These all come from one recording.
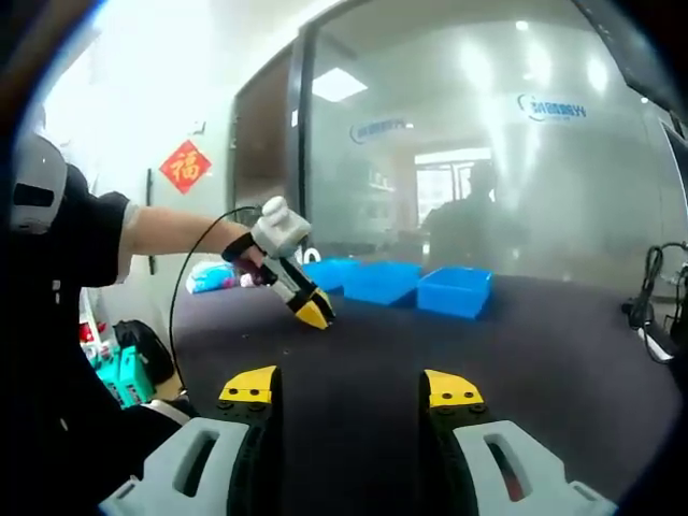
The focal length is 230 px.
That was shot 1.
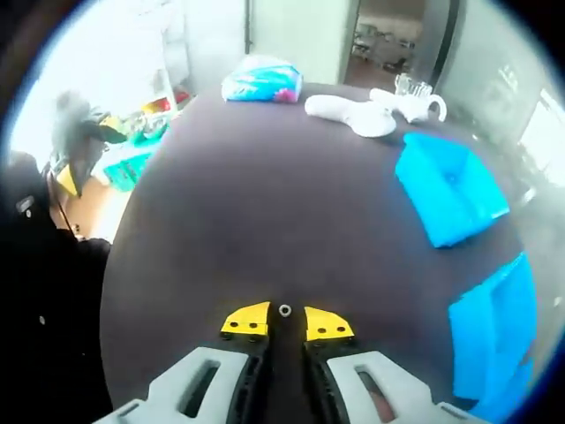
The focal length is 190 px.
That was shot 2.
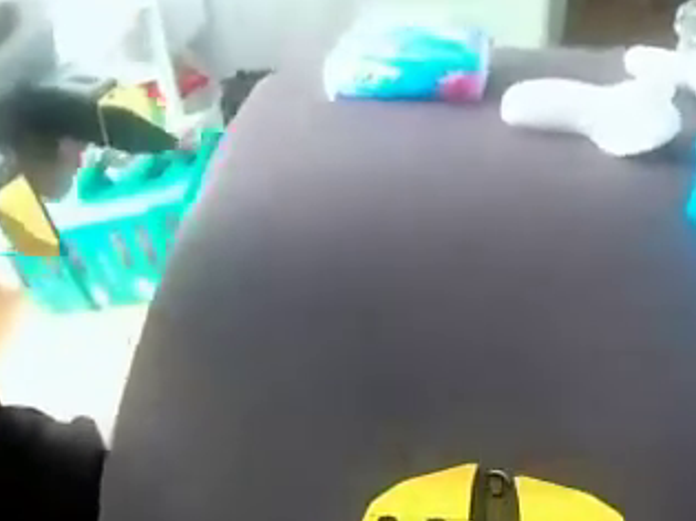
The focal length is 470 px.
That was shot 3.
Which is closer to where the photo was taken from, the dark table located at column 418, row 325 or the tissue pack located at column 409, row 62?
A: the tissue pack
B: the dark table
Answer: B
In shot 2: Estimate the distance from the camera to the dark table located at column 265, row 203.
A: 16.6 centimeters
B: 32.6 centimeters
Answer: A
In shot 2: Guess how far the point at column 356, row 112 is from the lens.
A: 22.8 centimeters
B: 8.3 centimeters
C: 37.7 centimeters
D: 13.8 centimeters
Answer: A
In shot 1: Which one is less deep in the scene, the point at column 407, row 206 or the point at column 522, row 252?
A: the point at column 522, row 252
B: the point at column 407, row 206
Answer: A
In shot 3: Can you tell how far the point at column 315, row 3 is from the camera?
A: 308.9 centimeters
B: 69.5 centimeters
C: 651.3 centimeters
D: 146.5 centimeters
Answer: D
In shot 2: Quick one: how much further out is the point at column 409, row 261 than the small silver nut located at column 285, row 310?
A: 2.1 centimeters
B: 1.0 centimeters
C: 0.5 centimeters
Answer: A
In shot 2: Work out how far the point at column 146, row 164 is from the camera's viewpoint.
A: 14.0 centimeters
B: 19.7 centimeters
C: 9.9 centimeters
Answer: B
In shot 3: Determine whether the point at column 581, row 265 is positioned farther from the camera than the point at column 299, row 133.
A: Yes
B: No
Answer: B
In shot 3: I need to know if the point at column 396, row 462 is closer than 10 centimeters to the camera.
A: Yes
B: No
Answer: B
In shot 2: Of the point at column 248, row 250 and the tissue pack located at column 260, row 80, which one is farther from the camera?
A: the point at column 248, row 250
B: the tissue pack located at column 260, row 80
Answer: B
